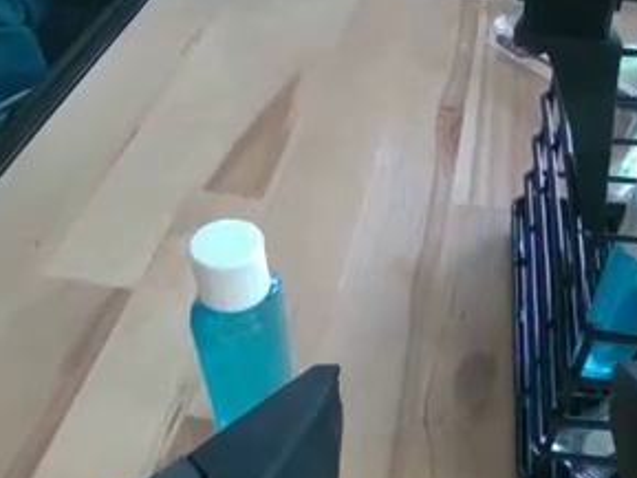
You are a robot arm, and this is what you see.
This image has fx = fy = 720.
Prompt: Looking at this photo, what's the depth of the white round cap at pixel (225, 243)?
Response: Depth: 216 mm.

Prompt: Jaw opening for the white round cap at pixel (225, 243)?
Response: Looks like 21 mm.

